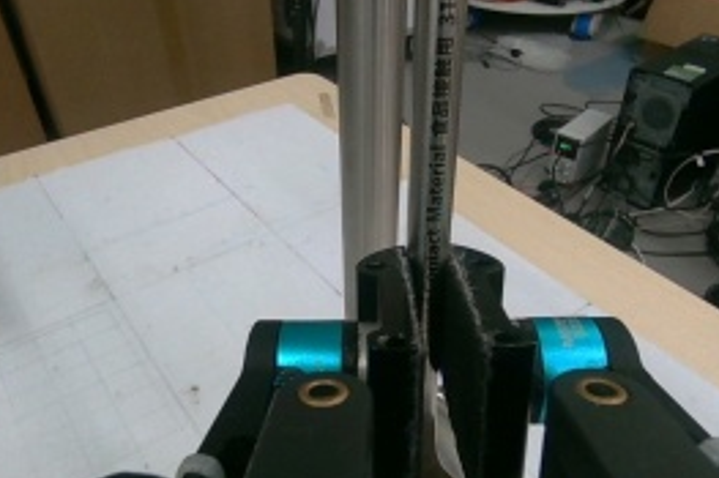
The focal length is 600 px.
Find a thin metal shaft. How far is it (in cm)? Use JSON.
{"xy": [378, 72], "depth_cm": 15.8}
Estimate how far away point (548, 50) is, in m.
2.551
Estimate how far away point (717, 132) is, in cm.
157.0
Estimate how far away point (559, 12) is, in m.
2.552
